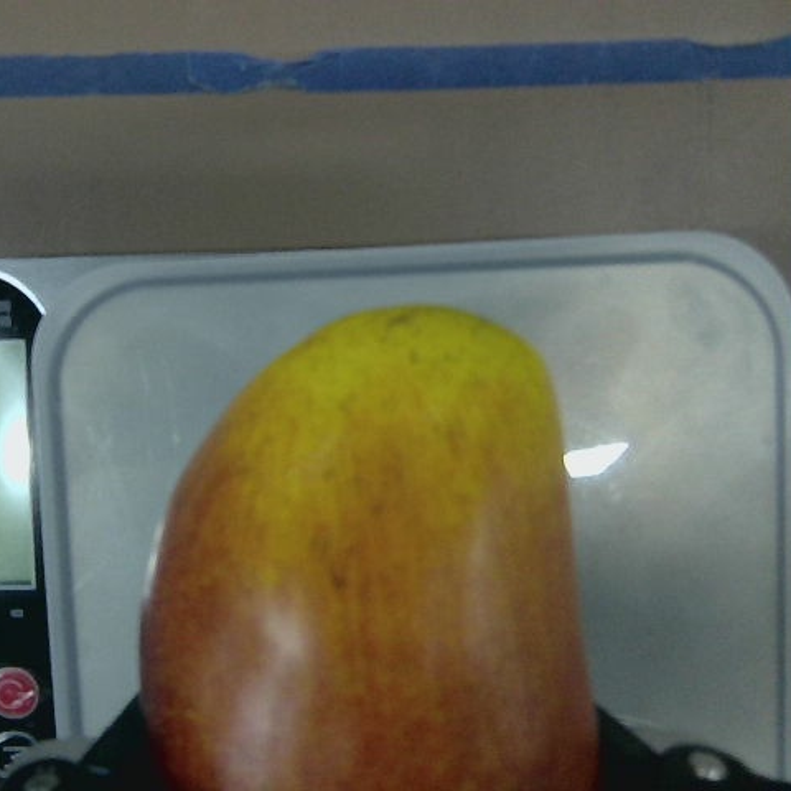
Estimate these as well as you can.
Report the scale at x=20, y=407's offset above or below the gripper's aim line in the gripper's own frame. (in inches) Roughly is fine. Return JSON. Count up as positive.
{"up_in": 2}
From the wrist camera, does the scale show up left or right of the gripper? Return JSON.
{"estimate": "left"}
